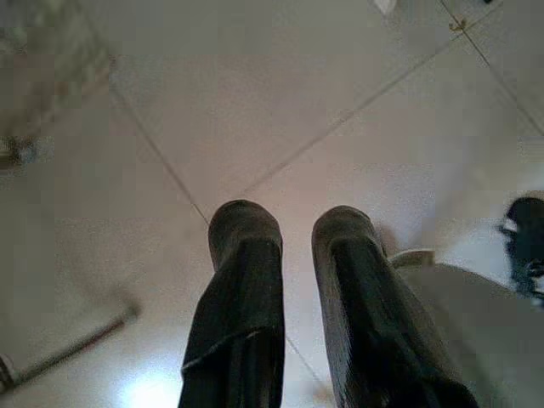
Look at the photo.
Determine whether the spot at 133,70 is positioned farther from the camera than the spot at 503,70. Return a boolean.
True

If I'm looking through this camera, how far away is the spot at 456,111? Tell me briefly.
It's 59.2 centimetres away.

How far is the spot at 158,286 from me, looking through this camera? Tell me briefly.
Roughly 70.7 centimetres.

Give me the direct distance from the spot at 503,70 to the spot at 302,86. Tell me briefly.
About 34.0 centimetres, straight-line.

camera to the spot at 302,86 distance pls
Tell me briefly.
Approximately 62.7 centimetres.

